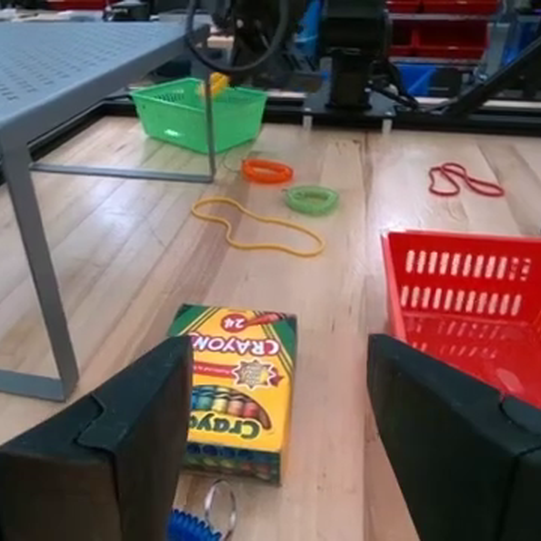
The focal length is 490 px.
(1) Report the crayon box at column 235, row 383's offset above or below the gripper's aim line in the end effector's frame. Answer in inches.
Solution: down 3.2
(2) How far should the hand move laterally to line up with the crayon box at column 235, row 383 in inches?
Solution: left 0.5
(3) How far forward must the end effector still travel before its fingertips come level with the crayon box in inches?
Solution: 4.6
